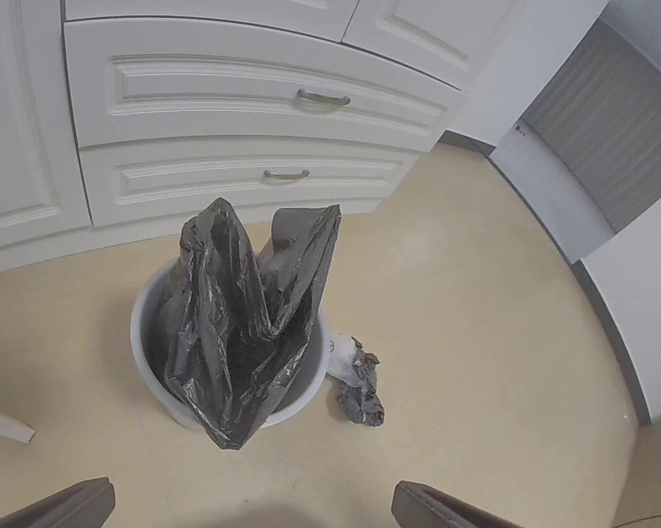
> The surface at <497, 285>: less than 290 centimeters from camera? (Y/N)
Y
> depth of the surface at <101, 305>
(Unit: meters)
0.473 meters
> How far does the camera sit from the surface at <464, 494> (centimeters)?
59.0 centimeters
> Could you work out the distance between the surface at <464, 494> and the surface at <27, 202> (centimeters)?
107.0 centimeters
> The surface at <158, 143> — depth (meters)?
0.444 meters
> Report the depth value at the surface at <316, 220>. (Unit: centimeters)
32.4 centimeters
